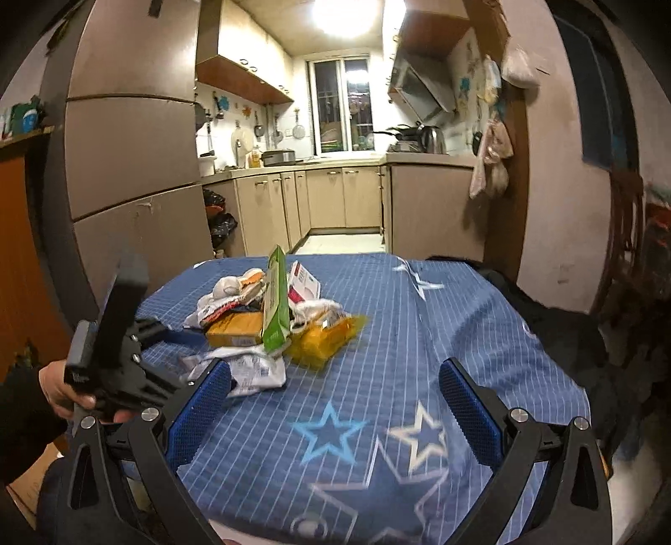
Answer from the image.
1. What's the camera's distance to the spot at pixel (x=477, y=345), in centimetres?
36.9 centimetres
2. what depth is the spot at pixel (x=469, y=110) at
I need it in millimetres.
1142 millimetres
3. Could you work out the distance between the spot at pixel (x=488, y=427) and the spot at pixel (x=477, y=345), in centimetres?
35.6 centimetres
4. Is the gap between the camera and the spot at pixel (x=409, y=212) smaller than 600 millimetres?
No
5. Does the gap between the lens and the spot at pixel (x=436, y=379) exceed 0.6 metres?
No
